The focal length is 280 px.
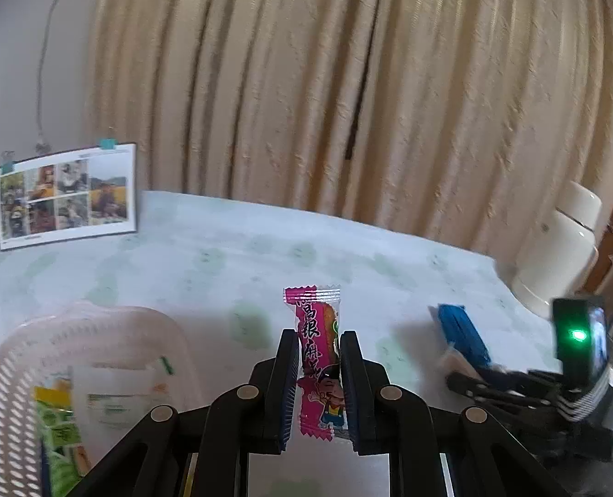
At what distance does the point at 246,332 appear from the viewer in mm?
263

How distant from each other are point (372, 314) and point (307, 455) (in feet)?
0.619

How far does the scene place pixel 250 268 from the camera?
361 mm

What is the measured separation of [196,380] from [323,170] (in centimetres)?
73.8

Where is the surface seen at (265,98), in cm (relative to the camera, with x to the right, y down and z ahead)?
(-12.9, -46.5, 77.8)

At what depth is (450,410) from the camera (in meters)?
0.207

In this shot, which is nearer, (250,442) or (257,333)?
(250,442)

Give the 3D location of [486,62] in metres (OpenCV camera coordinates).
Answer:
(0.568, -0.617, 0.619)

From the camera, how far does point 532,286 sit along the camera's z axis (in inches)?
14.87

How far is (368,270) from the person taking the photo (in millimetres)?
405

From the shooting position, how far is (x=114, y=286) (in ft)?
0.903

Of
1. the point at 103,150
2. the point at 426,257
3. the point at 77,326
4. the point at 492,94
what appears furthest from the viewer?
the point at 492,94

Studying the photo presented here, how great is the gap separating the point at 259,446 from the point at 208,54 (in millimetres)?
939

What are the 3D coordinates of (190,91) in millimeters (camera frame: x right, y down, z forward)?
(-369, -501, 741)

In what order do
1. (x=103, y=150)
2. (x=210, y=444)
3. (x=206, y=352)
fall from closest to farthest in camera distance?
(x=210, y=444) → (x=206, y=352) → (x=103, y=150)

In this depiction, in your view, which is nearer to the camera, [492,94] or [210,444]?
[210,444]

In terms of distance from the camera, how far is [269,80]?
0.751 metres

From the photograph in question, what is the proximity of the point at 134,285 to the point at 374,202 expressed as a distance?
2.398ft

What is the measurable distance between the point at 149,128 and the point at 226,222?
65.1 cm

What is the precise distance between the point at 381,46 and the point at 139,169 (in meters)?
0.900

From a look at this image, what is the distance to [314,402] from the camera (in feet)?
0.324

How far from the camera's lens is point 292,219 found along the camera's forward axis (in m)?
0.459

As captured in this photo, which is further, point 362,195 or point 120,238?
point 362,195
